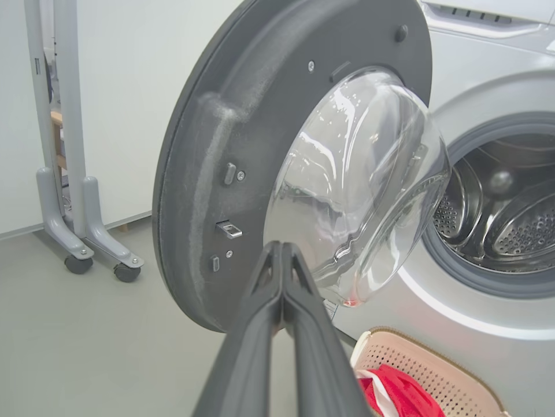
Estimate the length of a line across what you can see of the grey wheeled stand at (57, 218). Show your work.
True span ≈ 28.2 cm
Endpoints: (36, 176), (84, 272)
Span in the image = √((84 - 36)² + (272 - 176)²) = 107 px
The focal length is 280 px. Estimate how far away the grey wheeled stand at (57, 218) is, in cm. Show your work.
Depth = focal length × true span / span in the image = 280 × 28.2 / 107 = 73.8 cm
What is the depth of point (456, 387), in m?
0.583
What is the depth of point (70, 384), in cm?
49.6
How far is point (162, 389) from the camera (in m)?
0.534
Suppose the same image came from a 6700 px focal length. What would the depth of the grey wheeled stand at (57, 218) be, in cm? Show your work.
Depth = focal length × true span / span in the image = 6700 × 28.2 / 107 = 1765.8 cm
